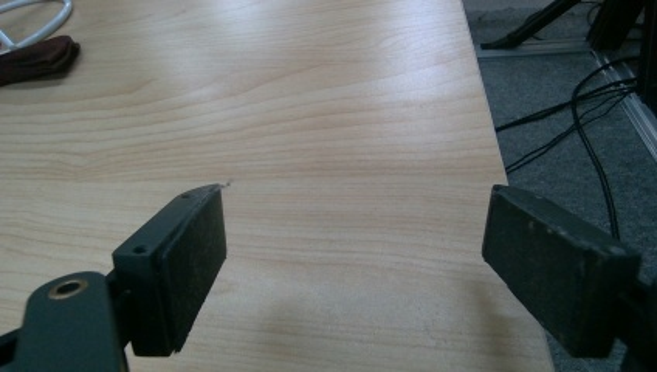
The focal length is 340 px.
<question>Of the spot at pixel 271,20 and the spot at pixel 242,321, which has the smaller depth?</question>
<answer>The spot at pixel 242,321</answer>
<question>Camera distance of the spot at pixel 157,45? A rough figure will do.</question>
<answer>Around 250mm</answer>
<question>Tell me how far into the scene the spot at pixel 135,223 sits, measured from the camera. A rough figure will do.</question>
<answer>Around 151mm</answer>
